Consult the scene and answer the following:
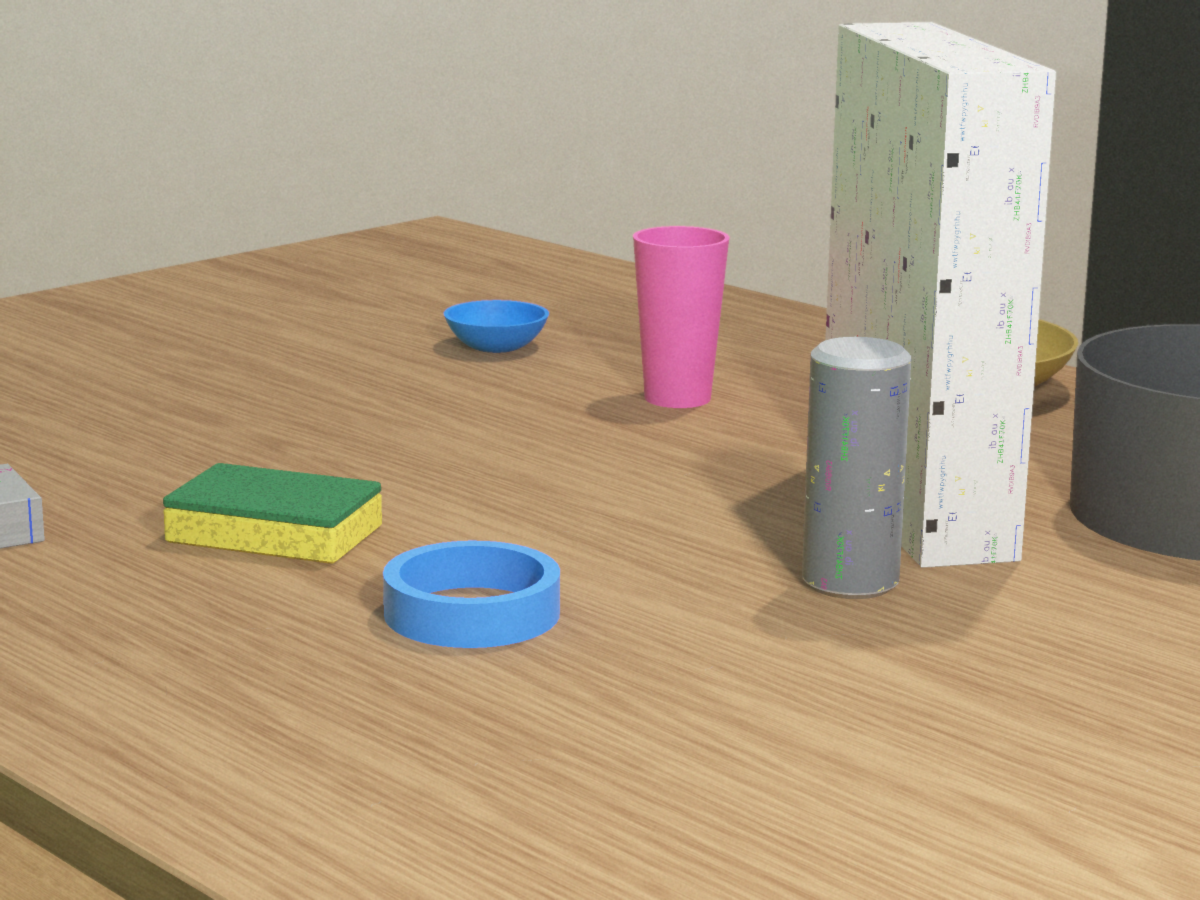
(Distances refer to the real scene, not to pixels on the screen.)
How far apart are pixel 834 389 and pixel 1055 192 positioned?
347.6 cm

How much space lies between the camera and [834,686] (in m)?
1.14

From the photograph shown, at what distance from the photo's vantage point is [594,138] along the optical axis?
431.1cm

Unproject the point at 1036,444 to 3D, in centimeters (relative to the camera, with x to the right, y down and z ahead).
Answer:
(28.5, -0.4, 151.1)

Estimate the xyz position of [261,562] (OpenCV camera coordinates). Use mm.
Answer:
(-189, 63, 1291)

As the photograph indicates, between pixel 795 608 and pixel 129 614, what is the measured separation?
1.153 feet

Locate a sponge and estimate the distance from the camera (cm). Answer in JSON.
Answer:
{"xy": [273, 512], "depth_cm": 129.0}

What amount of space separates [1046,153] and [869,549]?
0.757 feet

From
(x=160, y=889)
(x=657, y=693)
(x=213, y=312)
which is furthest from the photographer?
(x=213, y=312)

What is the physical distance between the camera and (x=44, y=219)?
411.7 cm

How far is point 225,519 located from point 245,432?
0.22m

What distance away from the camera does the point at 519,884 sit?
943mm

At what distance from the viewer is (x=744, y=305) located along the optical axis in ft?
6.07

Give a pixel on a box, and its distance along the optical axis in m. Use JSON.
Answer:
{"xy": [945, 264], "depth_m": 1.240}

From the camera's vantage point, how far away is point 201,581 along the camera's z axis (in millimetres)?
1262

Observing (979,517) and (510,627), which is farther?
(979,517)

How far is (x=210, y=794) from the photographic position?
1018mm

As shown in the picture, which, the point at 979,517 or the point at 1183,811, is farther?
the point at 979,517

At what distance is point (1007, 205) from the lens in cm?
123.7
